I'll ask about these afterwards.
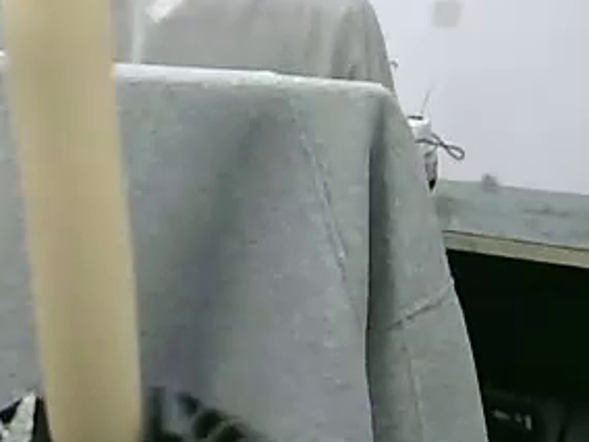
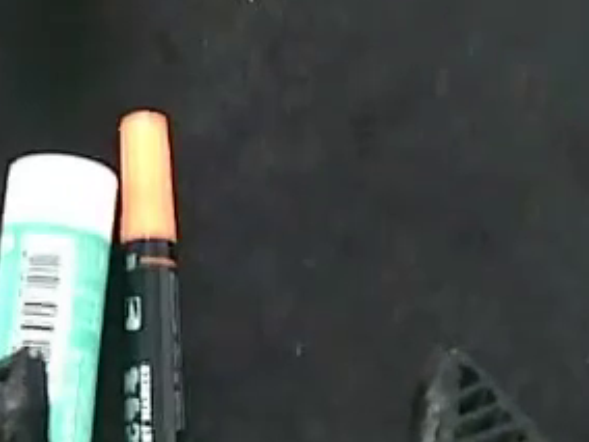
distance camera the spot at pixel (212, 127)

19.8 cm

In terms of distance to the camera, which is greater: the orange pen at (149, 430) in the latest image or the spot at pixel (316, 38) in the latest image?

The spot at pixel (316, 38) in the latest image

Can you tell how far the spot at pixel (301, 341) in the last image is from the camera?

18.1 cm

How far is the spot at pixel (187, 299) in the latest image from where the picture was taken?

18.3 cm

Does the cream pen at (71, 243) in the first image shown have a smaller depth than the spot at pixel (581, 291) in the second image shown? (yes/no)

Yes

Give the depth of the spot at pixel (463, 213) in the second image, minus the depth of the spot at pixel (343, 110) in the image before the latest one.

-30.9 cm

